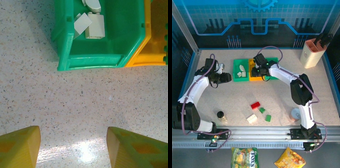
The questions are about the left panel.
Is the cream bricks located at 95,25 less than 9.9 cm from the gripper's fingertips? No
